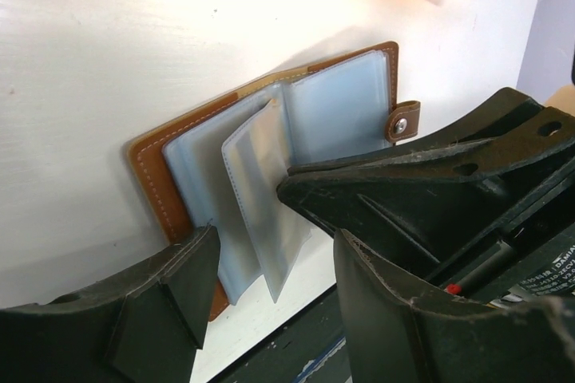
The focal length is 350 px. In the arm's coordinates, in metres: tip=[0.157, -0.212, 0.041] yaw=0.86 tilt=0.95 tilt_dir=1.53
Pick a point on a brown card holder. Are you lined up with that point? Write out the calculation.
Brown card holder: pixel (145, 155)
Where the gripper would land if lowered vertically: (250, 223)
Gap right in the picture ~ -0.038 m
Gap up in the picture ~ 0.036 m
Picture right, in the arm's axes = (cos(yaw), sin(yaw)) = (cos(0.86), sin(0.86)) = (0.652, 0.758)
Picture up, in the arm's axes = (-sin(yaw), cos(yaw)) = (-0.758, 0.652)
Move = gap right * picture right + gap up * picture up = -0.038 * (0.652, 0.758) + 0.036 * (-0.758, 0.652) = (-0.052, -0.005) m
Target = tip + move = (0.157, -0.212) + (-0.052, -0.005) = (0.105, -0.217) m
Length of the move = sqrt((-0.052)**2 + (-0.005)**2) = 0.052 m
Lined up (within 0.02 m)? 0.052 >= 0.02, so no
